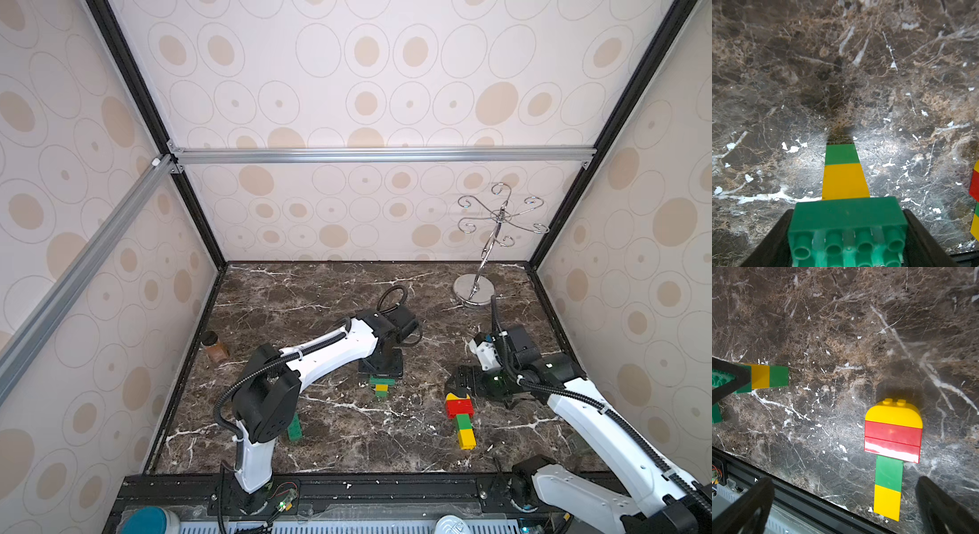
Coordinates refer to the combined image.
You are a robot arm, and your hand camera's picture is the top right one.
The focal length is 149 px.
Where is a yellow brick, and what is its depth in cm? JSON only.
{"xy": [843, 181], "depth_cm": 11.2}
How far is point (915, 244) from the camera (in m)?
0.072
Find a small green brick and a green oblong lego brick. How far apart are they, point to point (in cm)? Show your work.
Small green brick: pixel (841, 153), depth ≈ 14.7 cm
Green oblong lego brick: pixel (847, 217), depth ≈ 8.2 cm
Difference in the image plane ≈ 2.5 cm
Depth difference = 14.7 − 8.2 = 6.5 cm
Distance = √(difference in the image plane² + depth difference²) = √(2.5² + 6.5²) = 7.0 cm
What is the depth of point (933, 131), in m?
0.171
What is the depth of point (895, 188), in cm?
19.4
